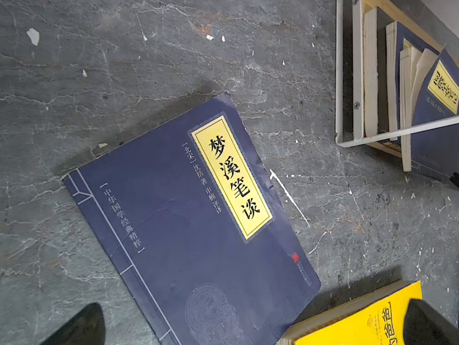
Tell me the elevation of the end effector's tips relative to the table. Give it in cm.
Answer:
13.9
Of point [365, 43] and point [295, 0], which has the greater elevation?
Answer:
point [365, 43]
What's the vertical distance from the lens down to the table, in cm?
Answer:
22.4
